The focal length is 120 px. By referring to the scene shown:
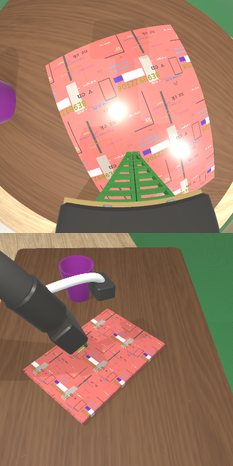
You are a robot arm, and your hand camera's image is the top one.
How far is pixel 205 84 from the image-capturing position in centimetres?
11.7

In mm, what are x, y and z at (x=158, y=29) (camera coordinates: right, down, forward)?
(46, -97, 101)

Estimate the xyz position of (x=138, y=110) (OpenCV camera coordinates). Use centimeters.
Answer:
(2.0, -0.6, 10.7)

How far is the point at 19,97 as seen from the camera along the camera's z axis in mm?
112

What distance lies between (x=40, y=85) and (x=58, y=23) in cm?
8.5

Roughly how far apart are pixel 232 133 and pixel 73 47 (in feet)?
0.849

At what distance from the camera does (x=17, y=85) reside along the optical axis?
0.364 feet

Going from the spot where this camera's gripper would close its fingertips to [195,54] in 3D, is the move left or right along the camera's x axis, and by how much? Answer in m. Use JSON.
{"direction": "right", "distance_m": 0.088}

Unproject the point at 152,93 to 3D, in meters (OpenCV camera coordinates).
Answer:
(0.034, -0.022, 0.107)

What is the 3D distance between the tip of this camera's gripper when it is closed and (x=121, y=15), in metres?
0.157

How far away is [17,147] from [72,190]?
9.3 centimetres

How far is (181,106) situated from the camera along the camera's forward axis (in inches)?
4.26

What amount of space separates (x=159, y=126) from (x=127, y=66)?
0.214 feet

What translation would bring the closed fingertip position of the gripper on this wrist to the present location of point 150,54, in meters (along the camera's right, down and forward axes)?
(0.021, -0.094, 0.006)

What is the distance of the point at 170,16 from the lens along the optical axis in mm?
109

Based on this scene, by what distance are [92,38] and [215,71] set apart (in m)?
0.167

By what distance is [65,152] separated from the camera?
0.119 m

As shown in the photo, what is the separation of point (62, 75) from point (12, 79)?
0.089m

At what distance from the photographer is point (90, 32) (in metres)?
0.109

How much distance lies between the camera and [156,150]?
11.1 centimetres

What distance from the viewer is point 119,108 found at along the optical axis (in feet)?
0.351
